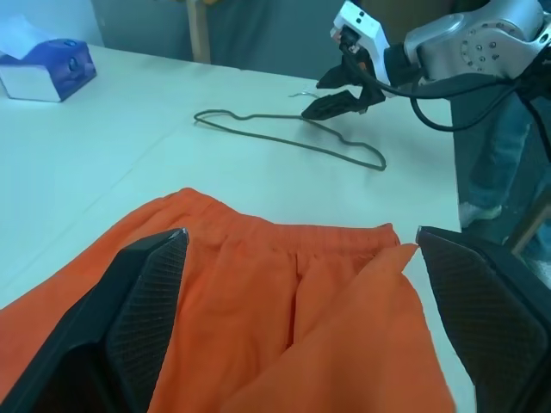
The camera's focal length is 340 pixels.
Input: Camera-to-shorts seen at (294, 300) range, in cm? Digits only.
Output: 25.5
Input: Work out how far the point at (205, 398) is from the camera's viewpoint. [cm] Digits only.
Output: 20.8
Input: Am I right that the point at (233, 392) is closer to the camera than the point at (453, 163), or not? True or false?
Output: True
Input: Which is at less depth: the point at (367, 127) or the point at (250, 32)?
Output: point at (367, 127)
Input: farther from camera: the point at (90, 294) than the point at (538, 70)? True or false?
Output: False
